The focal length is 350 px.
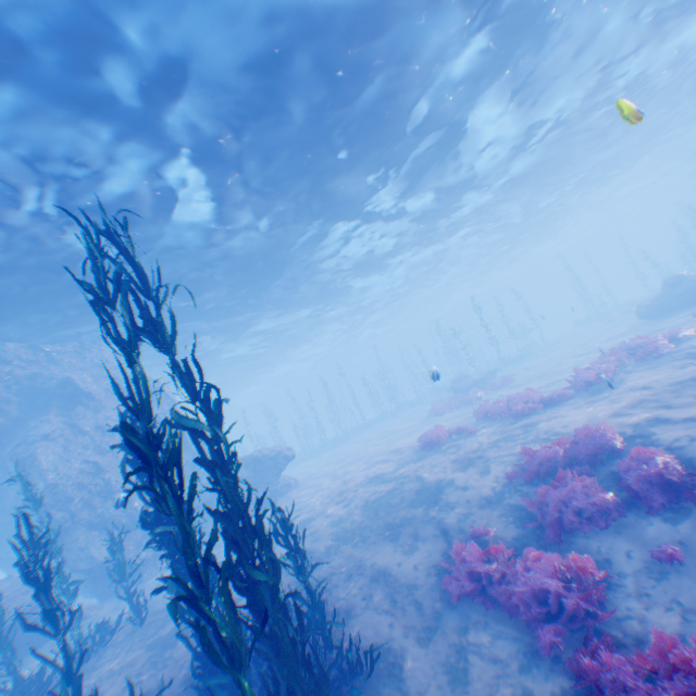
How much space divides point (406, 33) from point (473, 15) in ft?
8.04

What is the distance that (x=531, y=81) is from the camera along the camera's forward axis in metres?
15.3

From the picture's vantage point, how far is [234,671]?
159 inches

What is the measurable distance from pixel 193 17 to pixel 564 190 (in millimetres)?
34596

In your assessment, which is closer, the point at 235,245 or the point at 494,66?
the point at 494,66

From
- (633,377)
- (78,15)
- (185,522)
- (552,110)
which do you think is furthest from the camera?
(552,110)

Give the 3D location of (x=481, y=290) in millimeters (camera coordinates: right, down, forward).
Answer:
(27108, -11618, 70812)

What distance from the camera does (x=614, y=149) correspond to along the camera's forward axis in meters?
27.8

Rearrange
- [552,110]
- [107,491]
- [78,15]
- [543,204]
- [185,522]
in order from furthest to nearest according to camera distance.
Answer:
[543,204]
[552,110]
[107,491]
[78,15]
[185,522]

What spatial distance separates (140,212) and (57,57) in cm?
549

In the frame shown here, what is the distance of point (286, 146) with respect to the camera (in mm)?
12805

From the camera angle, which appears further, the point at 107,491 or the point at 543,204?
the point at 543,204

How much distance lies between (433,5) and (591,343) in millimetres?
22942

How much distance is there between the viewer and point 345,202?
18094mm

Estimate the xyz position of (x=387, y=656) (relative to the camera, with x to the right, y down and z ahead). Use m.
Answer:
(0.71, 5.54, 6.25)

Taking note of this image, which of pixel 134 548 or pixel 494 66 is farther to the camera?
pixel 134 548

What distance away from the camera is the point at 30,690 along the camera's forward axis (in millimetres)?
8273

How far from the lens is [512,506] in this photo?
8281mm

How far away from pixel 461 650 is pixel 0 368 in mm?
20920

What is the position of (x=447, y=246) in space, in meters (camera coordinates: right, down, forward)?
(9.36, -9.56, 32.72)

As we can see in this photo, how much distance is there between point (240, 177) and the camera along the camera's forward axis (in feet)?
43.6

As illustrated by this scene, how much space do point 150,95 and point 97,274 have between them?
693cm

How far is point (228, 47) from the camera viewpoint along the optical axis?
8898mm
